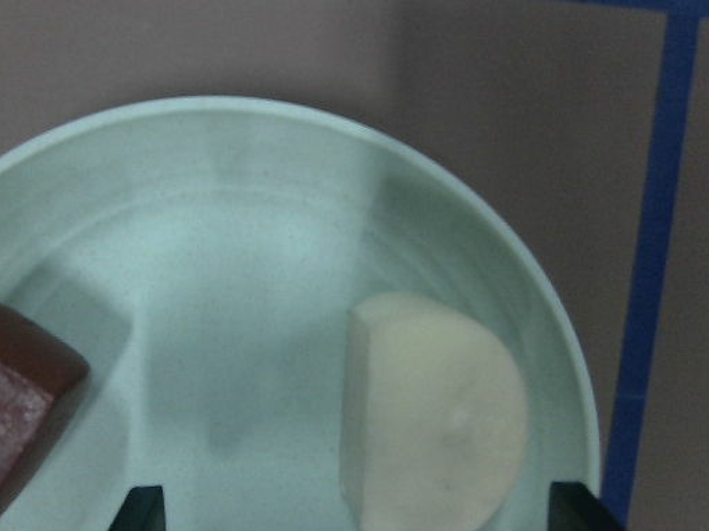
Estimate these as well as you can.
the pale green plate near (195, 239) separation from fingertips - 80 mm.
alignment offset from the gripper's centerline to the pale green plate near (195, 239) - 42 mm left and 63 mm up.
